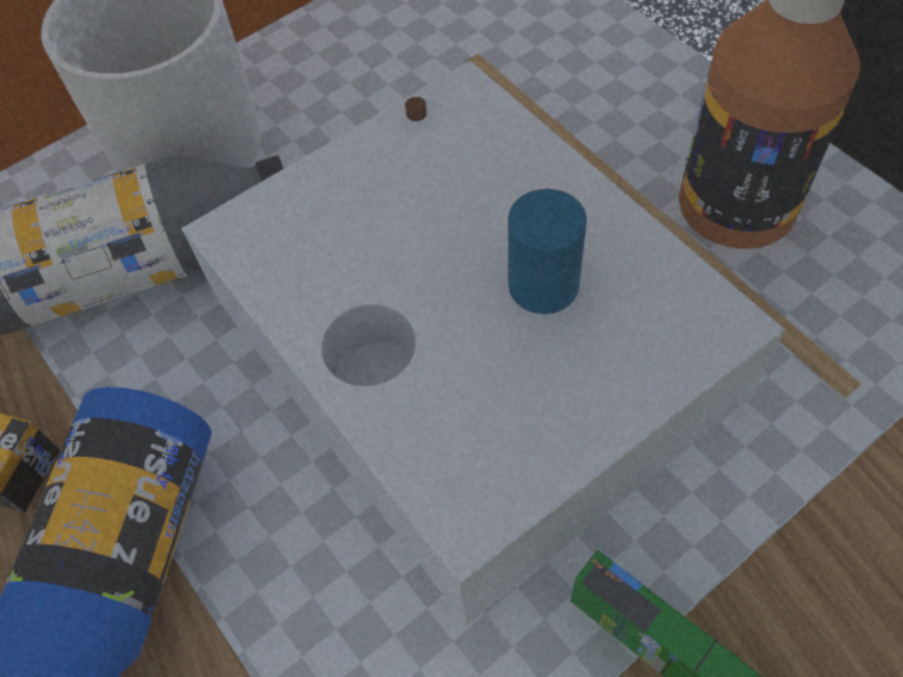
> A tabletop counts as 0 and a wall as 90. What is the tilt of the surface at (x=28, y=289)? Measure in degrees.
66°
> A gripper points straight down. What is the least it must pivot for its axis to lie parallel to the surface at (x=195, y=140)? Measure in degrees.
1°
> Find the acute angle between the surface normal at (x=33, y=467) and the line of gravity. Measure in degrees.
90°
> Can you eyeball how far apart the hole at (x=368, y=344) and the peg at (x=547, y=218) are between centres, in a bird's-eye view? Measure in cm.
8.1 centimeters
